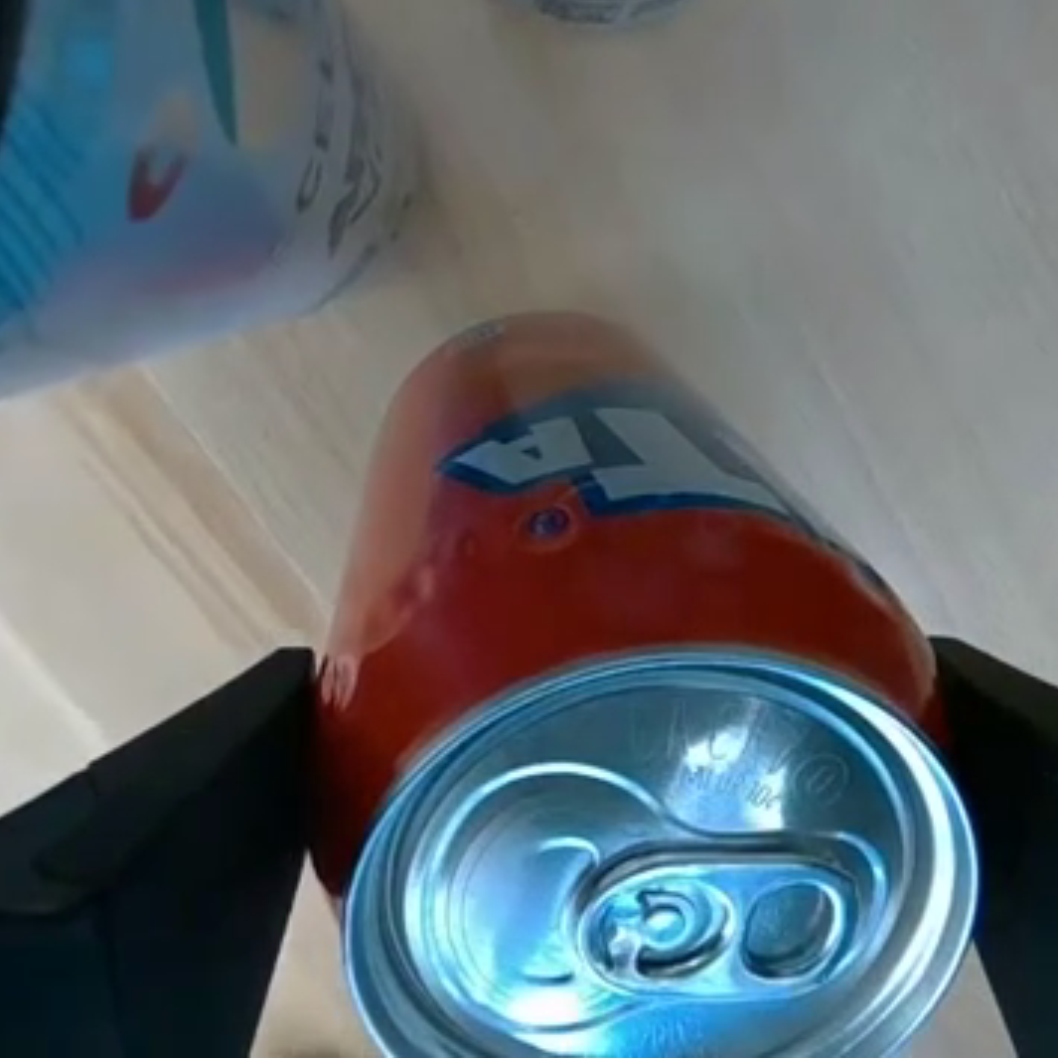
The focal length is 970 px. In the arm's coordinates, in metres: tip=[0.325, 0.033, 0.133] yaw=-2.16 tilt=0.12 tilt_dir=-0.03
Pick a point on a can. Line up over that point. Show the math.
Can: at (648, 850)
Spot straight below the gripper: (602, 697)
Offset right in the image ≈ 0.004 m
Offset up in the image ≈ 0.000 m
Image right, in the arm's axes = (cos(yaw), sin(yaw)) = (cos(-2.16), sin(-2.16)) = (-0.556, -0.831)
Image up, in the arm's axes = (-sin(yaw), cos(yaw)) = (0.831, -0.556)
Move = offset right × image right + offset up × image up = 0.004 × (-0.556, -0.831) + 0.000 × (0.831, -0.556) = (-0.002, -0.003) m
New position = tip + move = (0.325, 0.033) + (-0.002, -0.003) = (0.323, 0.030) m
Length of the move = √((-0.002)² + (-0.003)²) = 0.004 m
Lined up before the move (within 0.02 m)? 0.004 < 0.02, so yes
